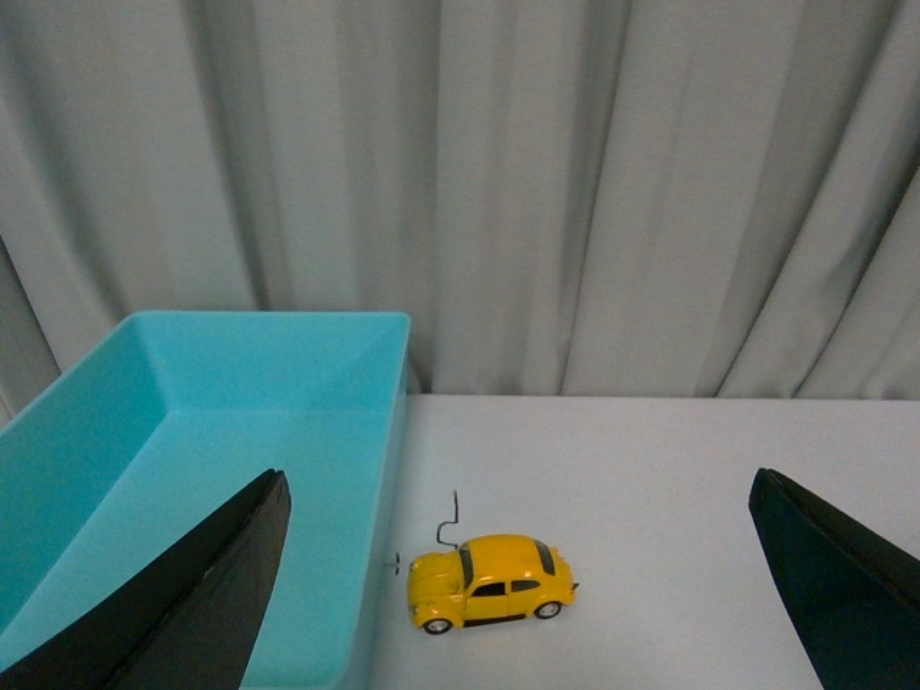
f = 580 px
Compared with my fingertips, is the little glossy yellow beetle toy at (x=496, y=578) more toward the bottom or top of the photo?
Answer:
bottom
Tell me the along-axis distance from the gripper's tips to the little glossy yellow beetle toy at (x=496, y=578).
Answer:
approx. 15.0 cm
